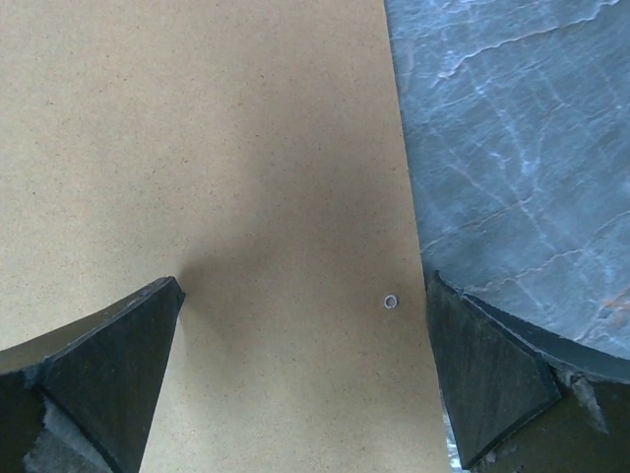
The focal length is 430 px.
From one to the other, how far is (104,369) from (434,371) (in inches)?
4.34

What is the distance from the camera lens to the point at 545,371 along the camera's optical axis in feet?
0.24

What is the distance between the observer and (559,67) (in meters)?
0.15

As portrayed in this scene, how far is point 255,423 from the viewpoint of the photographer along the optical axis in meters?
0.16

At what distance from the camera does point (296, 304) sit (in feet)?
0.52

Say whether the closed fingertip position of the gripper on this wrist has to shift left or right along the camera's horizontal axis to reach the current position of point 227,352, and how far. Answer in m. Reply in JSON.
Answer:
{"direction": "left", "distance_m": 0.027}

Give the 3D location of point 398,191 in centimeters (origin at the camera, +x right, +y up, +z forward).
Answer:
(3.0, 1.6, 15.4)

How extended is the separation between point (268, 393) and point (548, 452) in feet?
0.34

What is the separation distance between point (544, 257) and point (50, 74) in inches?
7.58

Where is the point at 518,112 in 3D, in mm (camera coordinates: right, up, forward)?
(70, 43, 149)

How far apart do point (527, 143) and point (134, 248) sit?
5.77 inches

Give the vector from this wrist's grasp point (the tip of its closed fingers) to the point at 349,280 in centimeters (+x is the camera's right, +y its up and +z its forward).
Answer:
(1.8, 0.1, 0.6)

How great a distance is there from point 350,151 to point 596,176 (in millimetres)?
84

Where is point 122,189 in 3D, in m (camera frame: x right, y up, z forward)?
(-0.073, 0.018, 0.158)

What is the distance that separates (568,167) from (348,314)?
9.1 centimetres

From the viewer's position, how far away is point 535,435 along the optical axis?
0.08 m

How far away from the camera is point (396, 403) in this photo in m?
0.15

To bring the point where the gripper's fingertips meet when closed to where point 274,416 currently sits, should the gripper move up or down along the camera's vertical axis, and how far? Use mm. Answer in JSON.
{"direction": "down", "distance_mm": 50}

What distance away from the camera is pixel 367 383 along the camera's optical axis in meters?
0.16

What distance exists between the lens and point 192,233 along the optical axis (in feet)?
0.52

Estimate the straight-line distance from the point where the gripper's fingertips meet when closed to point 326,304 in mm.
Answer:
14

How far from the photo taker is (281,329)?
158 mm
